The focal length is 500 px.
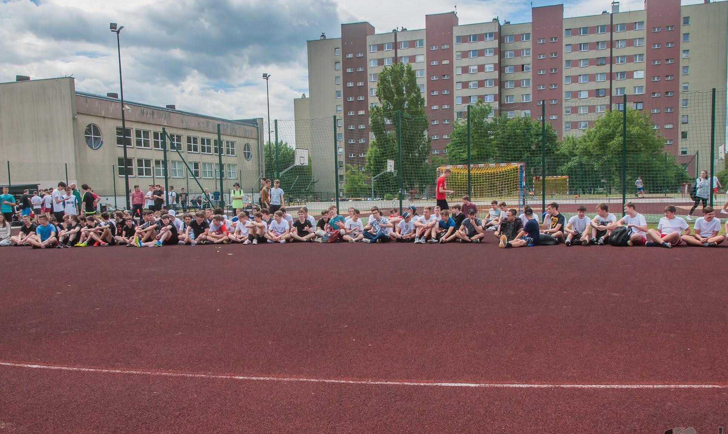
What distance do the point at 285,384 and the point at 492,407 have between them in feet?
5.45

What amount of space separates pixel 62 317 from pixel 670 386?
6.64 m

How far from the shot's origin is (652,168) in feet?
57.0

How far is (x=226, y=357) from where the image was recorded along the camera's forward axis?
190 inches

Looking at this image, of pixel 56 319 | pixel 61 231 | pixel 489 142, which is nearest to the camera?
pixel 56 319

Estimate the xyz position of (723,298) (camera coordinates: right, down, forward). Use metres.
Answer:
(4.56, 1.04, 6.47)

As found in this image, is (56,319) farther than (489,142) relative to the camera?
No

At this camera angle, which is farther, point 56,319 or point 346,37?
point 346,37

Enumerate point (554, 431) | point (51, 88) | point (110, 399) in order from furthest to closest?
point (51, 88), point (110, 399), point (554, 431)

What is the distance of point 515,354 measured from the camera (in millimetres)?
4770

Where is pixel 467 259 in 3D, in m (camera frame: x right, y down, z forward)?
(2.05, 0.85, 10.05)

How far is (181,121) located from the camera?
4749 centimetres

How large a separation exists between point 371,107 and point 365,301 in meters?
45.1

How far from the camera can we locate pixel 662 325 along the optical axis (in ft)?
17.9

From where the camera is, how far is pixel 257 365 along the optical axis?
4.62 metres

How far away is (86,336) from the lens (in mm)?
5550

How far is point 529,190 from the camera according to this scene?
69.5 ft

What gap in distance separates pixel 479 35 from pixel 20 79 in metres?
55.1

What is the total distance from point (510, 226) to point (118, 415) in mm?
9854

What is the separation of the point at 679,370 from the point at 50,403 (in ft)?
16.9

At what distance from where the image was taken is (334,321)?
592 cm

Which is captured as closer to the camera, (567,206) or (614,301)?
(614,301)

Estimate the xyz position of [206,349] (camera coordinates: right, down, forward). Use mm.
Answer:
(-1586, 1340, 5070)
